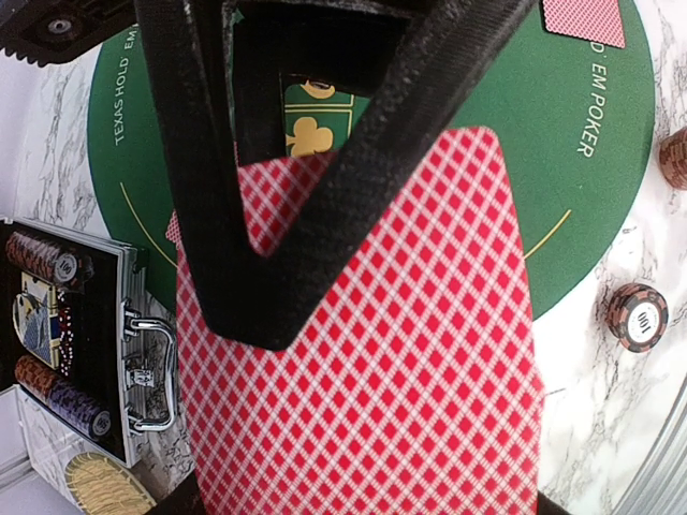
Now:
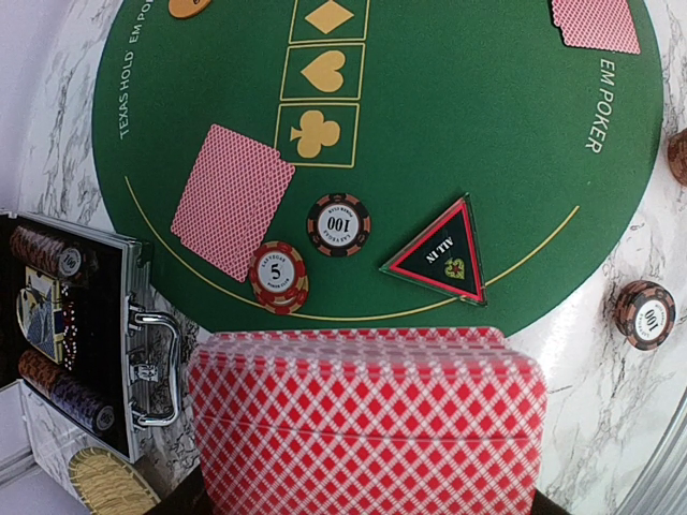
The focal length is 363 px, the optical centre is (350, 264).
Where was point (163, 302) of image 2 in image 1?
[159, 307]
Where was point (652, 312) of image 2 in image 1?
[644, 315]
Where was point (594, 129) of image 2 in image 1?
[585, 133]
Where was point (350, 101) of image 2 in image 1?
[343, 107]
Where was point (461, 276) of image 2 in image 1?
hidden
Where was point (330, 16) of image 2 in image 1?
hidden
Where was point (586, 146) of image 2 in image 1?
[578, 150]
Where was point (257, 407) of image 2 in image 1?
[247, 410]
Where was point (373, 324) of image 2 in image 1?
hidden
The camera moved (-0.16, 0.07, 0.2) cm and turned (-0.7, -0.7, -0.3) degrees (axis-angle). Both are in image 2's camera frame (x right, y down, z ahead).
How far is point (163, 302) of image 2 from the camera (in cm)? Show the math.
Match in image 1: (159, 307)
Lens distortion: too large to triangulate
Estimated depth ≈ 26.6 cm
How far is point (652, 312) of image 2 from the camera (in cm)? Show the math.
Match in image 1: (644, 315)
Lens distortion: too large to triangulate
Estimated depth ≈ 16.8 cm
